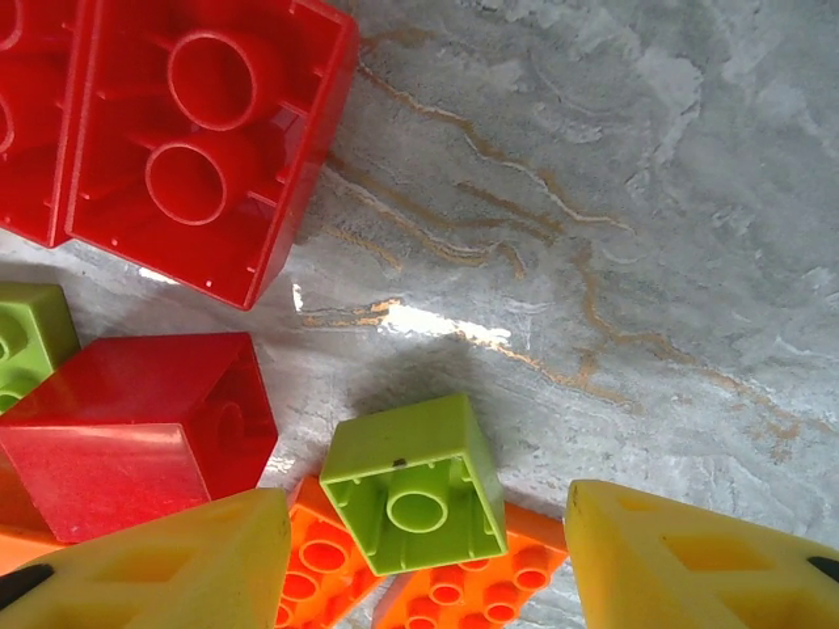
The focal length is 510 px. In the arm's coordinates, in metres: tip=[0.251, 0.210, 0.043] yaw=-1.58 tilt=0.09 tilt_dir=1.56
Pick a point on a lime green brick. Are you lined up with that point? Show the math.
Lime green brick: at (409, 478)
Spot straight below the gripper: (431, 462)
Offset right in the picture: about -0.004 m
Offset up in the picture: about -0.005 m
Picture right, in the arm's axes = (cos(yaw), sin(yaw)) = (cos(-1.58), sin(-1.58)) = (-0.009, -1.000)
Picture up, in the arm's axes = (-sin(yaw), cos(yaw)) = (1.000, -0.009)
Move = offset right * picture right + offset up * picture up = -0.004 * (-0.009, -1.000) + (-0.005) * (1.000, -0.009) = (-0.005, 0.004) m
Goal = tip + move = (0.251, 0.210) + (-0.005, 0.004) = (0.246, 0.214) m
Length of the move = sqrt((-0.005)^2 + 0.004^2) = 0.006 m
Lined up (within 0.02 m)? 0.006 < 0.02, so yes
